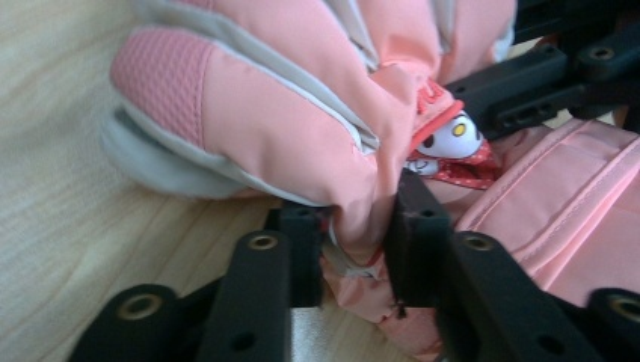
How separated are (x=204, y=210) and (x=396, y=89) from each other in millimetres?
72

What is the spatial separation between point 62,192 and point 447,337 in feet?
0.35

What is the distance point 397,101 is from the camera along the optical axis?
74mm

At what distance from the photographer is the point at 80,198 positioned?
0.09 meters

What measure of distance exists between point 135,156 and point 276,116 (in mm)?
35

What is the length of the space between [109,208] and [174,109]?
0.167ft

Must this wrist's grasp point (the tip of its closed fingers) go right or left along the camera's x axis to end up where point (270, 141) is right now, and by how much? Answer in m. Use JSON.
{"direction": "left", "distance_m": 0.020}

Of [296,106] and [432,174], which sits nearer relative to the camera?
[296,106]

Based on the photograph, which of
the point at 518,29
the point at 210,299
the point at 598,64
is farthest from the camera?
the point at 518,29

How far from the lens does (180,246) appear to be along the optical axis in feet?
0.33

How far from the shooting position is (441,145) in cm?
9.6

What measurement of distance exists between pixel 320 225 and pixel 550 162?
0.07 metres

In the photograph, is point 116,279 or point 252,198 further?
point 252,198

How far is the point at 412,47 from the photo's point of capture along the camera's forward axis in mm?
88

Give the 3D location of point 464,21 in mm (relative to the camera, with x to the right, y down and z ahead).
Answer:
(41, -46, 93)

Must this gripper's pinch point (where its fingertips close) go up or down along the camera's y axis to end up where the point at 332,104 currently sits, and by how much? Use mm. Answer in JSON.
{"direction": "up", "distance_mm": 24}

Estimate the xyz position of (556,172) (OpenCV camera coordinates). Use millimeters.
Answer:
(67, -2, 92)

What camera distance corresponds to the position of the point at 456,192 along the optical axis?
9.2 cm

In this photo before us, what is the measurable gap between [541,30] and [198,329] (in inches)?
5.77

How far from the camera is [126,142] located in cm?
7.3

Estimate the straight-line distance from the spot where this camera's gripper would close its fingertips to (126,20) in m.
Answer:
0.10

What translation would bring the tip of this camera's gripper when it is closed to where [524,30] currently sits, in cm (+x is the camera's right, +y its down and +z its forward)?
(6.6, -6.3, 0.6)

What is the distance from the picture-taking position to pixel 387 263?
84mm

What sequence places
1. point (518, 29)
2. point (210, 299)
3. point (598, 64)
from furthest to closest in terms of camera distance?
point (518, 29) → point (598, 64) → point (210, 299)

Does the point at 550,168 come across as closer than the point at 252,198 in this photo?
Yes

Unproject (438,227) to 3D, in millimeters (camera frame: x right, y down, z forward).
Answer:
(26, 10, 71)

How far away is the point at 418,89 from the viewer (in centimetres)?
8.7
